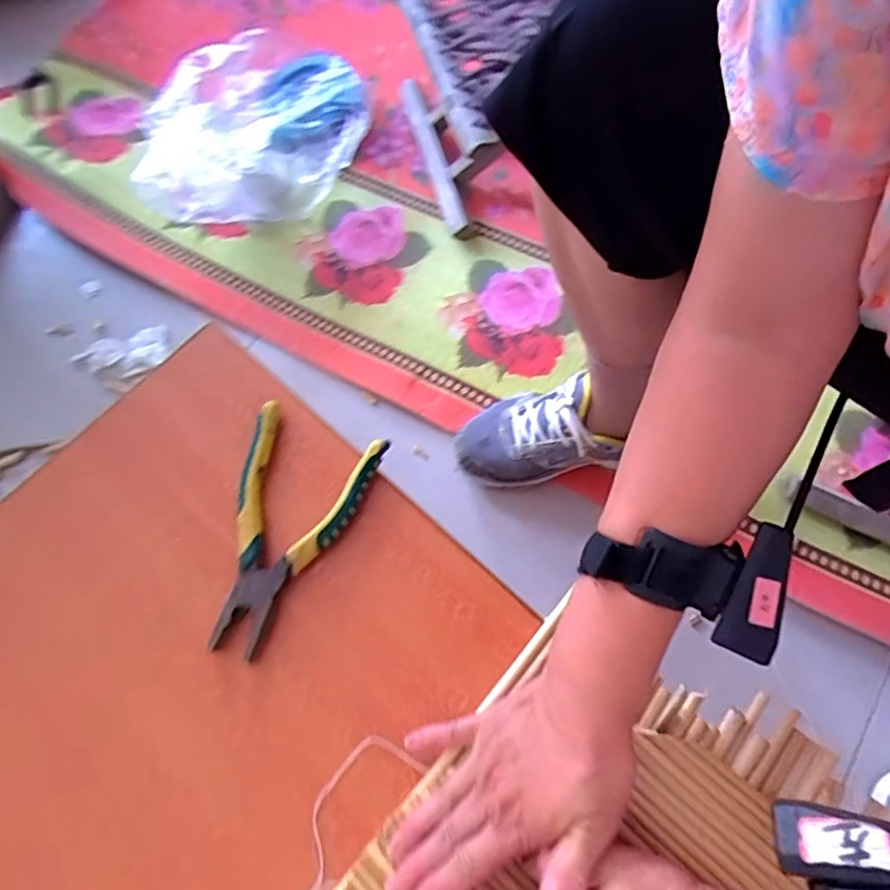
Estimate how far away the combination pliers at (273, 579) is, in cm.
44.8
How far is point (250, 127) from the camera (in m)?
0.73
